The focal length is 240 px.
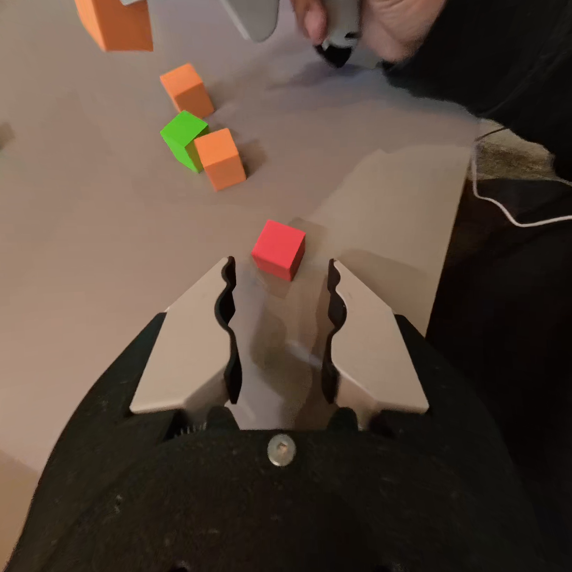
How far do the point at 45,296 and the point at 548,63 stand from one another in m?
0.362

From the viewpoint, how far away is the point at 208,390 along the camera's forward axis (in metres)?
0.066

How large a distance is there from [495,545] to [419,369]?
0.122ft

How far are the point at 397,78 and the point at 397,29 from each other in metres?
0.035

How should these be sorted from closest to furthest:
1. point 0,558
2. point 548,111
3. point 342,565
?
point 342,565 → point 0,558 → point 548,111

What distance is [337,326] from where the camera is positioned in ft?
0.348

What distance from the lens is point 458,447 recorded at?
0.054 meters

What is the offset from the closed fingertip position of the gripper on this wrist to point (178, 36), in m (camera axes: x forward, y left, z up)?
(0.083, 0.105, 0.231)

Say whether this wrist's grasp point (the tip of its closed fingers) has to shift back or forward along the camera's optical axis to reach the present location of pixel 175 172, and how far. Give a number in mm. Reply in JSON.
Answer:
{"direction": "forward", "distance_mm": 40}

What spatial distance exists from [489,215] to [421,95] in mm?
114

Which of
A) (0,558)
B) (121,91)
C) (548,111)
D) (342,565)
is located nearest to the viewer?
(342,565)

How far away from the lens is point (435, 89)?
17.7 cm

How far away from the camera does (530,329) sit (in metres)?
0.151

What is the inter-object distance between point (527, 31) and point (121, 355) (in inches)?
10.40

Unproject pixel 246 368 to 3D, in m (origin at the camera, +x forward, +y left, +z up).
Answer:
(0.149, 0.025, -0.051)

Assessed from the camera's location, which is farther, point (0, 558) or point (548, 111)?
point (548, 111)

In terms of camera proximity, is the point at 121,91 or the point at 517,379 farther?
the point at 121,91

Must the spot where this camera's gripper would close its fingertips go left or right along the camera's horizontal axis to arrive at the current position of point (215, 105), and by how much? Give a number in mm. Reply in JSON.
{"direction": "left", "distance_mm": 61}

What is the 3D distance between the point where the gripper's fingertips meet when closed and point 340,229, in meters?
0.050

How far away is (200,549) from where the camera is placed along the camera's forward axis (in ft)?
0.126

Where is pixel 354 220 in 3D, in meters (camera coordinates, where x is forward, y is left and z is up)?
(0.172, -0.049, 0.047)

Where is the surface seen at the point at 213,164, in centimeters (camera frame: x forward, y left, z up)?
(16.2, 4.9, 8.2)

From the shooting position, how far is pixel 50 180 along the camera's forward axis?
198mm

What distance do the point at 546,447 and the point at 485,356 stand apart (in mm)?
51

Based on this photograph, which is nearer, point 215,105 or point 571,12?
point 571,12

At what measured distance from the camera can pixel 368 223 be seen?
0.170 metres

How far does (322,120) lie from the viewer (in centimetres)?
19.8
